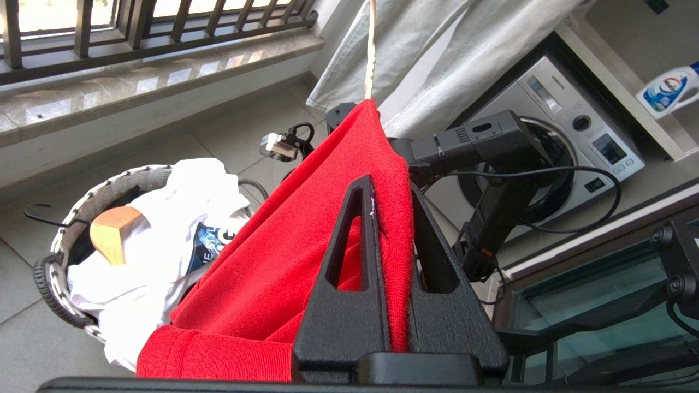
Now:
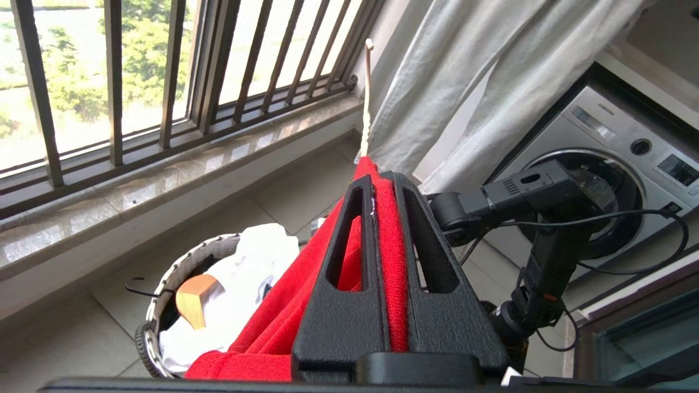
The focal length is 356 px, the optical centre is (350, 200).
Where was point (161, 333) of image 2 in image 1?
[71, 267]
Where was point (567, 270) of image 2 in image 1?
[506, 227]
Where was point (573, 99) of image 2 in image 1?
[530, 67]
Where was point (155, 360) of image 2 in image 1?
[60, 296]
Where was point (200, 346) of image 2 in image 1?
[117, 285]
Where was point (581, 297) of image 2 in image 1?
[508, 258]
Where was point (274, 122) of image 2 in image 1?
[221, 49]
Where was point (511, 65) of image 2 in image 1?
[480, 17]
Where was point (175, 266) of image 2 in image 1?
[90, 194]
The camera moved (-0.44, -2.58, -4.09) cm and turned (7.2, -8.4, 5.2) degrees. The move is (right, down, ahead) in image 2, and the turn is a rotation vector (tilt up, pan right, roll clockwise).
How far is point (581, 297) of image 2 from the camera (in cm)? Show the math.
In image 1: (508, 258)
Lens distortion: small
Corrected for the turn = (508, 258) rotated by (-7.2, 8.4, -5.2) degrees = (589, 293)
Disparity in x = 589 - 581 = 8 px, too small to triangulate
Depth by eye: about 167.5 cm
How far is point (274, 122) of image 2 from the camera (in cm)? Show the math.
In image 1: (221, 49)
Lens distortion: small
Corrected for the turn = (221, 49) rotated by (-7.2, 8.4, -5.2) degrees = (271, 113)
Disparity in y = 113 - 122 = -9 px, too small to triangulate
Depth by eye: about 129.9 cm
